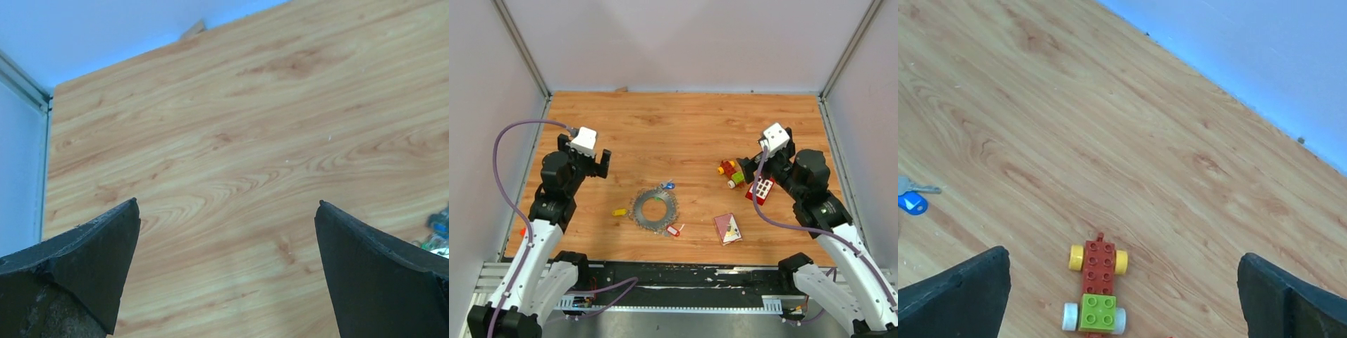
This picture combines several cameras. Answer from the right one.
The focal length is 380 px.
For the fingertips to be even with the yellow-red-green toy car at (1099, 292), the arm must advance 0.101 m.
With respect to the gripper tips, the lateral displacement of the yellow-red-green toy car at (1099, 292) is 0.034 m left.
